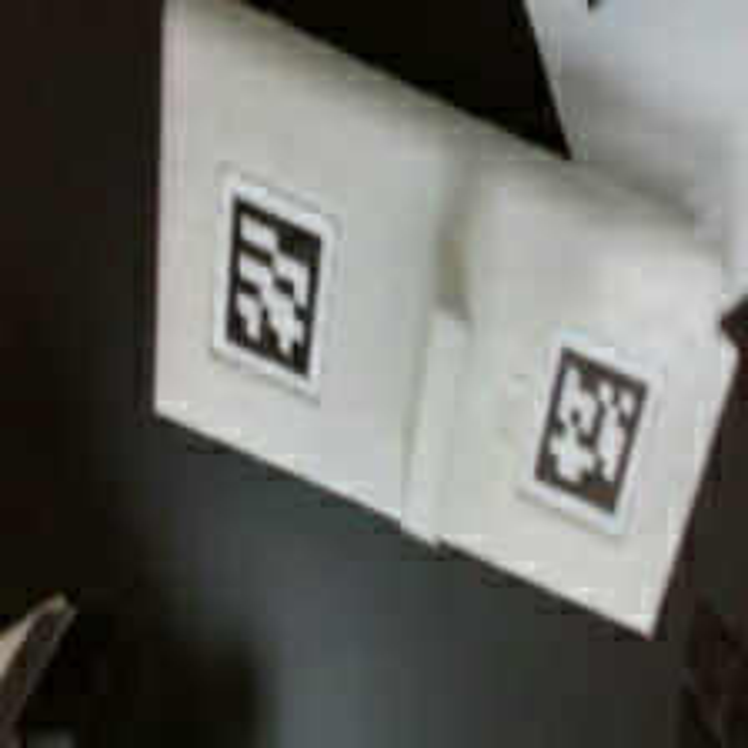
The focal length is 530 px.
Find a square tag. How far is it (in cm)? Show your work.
Location: (596, 415)
Opposite edges: (534, 417), (644, 445)
Span in the image = √((644 − 534)² + (445 − 417)²) = 114 px
Physical span ≈ 2.5 cm
Distance from the camera = focal length × physical span ÷ span in the image = 530 × 2.5 ÷ 114 = 11.6 cm
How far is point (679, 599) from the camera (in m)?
0.146
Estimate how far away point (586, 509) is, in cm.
12.5
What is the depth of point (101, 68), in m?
0.123
